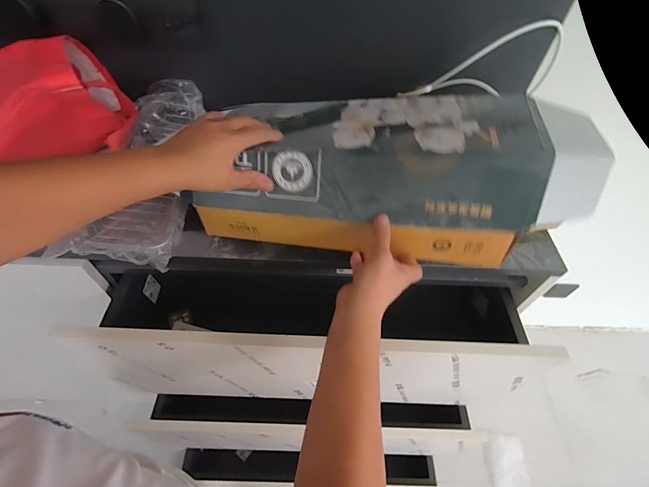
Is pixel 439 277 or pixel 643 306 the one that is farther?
pixel 643 306

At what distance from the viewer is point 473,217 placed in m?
0.397

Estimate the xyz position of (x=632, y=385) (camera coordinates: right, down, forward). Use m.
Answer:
(1.297, 0.597, 1.413)

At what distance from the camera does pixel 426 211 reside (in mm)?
400

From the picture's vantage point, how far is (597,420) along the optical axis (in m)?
1.309

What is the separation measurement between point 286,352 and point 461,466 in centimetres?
110.3

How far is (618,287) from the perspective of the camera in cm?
158.5

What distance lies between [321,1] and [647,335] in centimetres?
201.5

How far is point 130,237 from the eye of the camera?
443mm

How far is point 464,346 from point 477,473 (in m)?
1.015

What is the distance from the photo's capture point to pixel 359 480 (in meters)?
0.286

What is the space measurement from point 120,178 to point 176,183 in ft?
0.182

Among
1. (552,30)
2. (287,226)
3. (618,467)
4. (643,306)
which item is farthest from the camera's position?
(643,306)

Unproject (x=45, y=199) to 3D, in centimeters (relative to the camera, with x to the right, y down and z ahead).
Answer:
(-24.8, -3.9, 29.8)

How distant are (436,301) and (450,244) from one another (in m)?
0.331

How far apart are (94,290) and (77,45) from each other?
0.434m

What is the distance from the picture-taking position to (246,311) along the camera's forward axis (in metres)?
0.733

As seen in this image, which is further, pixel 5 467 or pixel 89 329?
pixel 89 329

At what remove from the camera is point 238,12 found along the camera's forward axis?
563 mm

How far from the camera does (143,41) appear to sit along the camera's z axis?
1.881 feet

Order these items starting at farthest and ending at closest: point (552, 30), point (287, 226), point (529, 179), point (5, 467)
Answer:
1. point (552, 30)
2. point (287, 226)
3. point (529, 179)
4. point (5, 467)

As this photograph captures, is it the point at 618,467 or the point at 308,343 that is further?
the point at 618,467

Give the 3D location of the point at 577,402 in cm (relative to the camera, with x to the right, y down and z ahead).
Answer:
(101.9, 64.1, 135.1)
